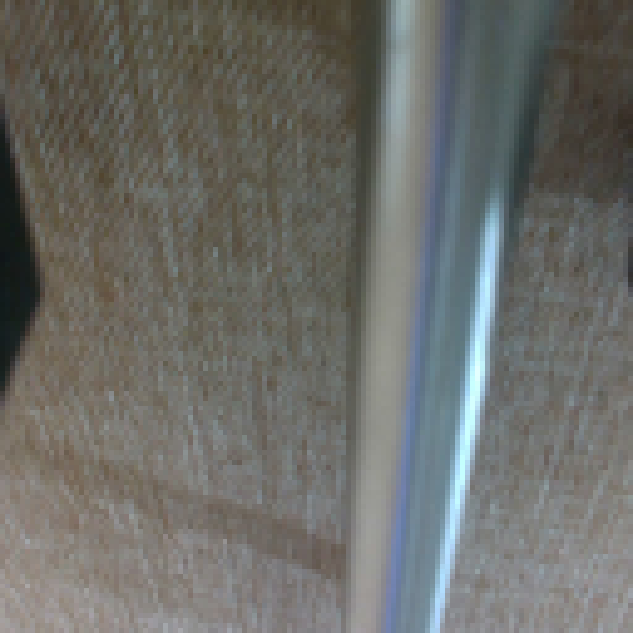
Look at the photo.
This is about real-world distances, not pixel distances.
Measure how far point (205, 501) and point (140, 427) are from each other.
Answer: 1.7 centimetres
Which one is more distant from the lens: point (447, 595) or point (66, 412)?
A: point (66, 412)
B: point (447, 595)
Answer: B
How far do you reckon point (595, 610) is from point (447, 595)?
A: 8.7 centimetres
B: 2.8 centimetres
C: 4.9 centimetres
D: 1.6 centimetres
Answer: B
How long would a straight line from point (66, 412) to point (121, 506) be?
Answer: 2.0 centimetres
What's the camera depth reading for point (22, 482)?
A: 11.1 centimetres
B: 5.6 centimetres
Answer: A
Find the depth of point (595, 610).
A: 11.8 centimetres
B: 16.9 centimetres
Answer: A
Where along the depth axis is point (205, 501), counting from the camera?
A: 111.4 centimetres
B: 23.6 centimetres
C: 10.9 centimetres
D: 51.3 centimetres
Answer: C
